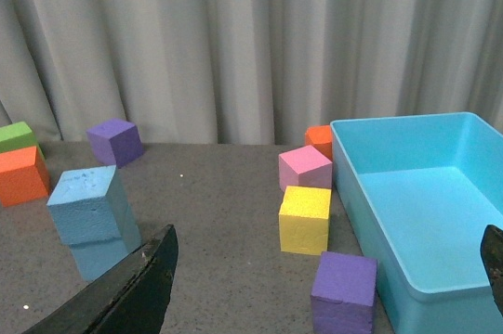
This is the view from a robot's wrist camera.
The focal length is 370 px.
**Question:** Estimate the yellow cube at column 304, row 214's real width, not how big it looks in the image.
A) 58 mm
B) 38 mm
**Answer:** A) 58 mm

